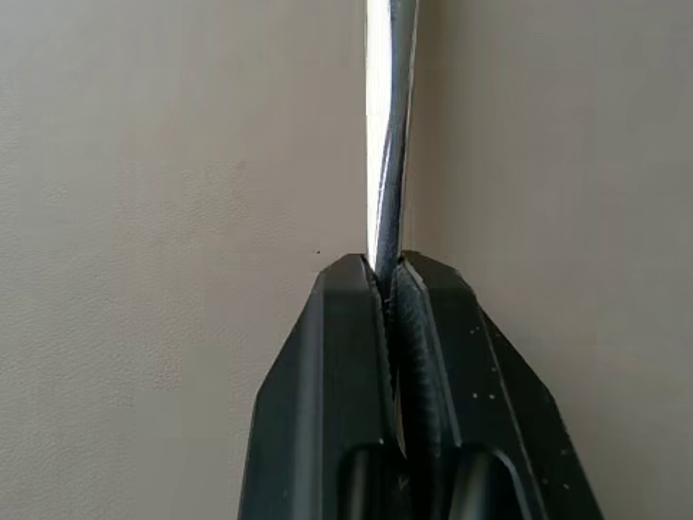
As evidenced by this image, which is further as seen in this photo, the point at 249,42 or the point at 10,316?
the point at 249,42

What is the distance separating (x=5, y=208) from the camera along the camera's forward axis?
108 millimetres

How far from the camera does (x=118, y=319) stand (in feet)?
0.328

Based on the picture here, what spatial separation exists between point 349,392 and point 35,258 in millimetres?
73

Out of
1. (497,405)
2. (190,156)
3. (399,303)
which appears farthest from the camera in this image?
(190,156)

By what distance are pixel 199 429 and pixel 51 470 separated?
2.5 cm

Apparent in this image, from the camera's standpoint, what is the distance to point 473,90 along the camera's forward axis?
0.113 metres

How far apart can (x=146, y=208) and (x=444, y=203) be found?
0.057 m

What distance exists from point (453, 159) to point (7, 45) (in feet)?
0.333

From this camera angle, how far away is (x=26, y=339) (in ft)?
0.322

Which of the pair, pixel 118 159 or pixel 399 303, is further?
pixel 118 159

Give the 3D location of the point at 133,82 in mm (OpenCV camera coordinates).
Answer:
(-46, -38, 118)

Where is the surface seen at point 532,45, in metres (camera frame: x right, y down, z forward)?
(0.039, -0.045, 0.118)

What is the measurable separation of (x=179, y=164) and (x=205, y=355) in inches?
1.53

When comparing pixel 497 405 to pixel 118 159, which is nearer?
pixel 497 405

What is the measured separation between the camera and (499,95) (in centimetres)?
11.3

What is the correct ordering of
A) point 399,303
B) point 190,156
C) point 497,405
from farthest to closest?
point 190,156
point 399,303
point 497,405

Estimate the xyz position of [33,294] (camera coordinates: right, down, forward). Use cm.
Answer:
(-5.7, 0.6, 10.1)

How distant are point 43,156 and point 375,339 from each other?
0.084m

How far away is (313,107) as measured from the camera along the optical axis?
11.3 centimetres

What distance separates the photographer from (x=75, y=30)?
12.2 cm

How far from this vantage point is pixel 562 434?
2.50 inches

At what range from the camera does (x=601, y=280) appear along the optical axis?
103 mm
